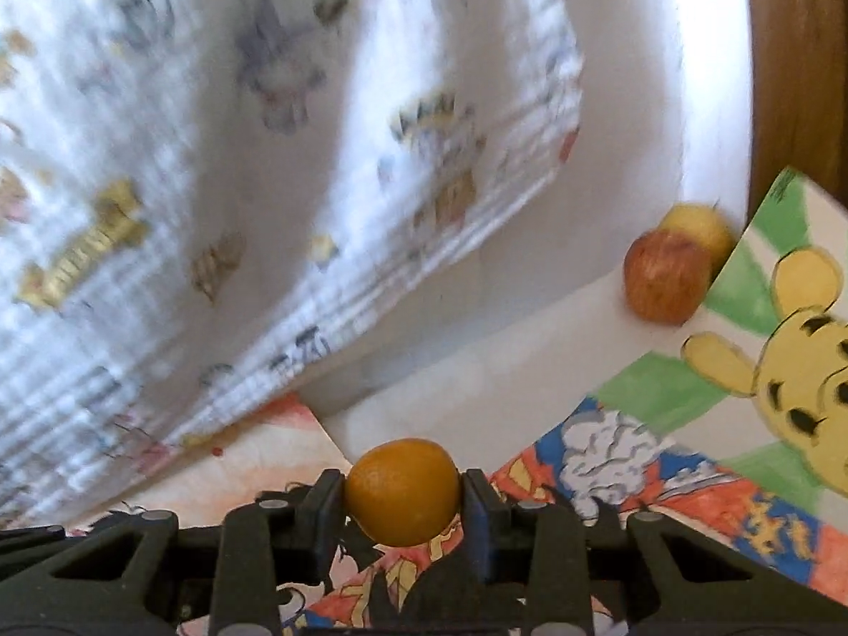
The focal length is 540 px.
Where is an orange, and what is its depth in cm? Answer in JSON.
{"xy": [402, 488], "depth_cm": 13.8}
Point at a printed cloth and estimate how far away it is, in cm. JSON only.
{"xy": [152, 127], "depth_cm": 18.5}
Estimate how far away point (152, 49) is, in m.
0.168
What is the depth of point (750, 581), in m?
0.059
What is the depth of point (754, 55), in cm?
28.0
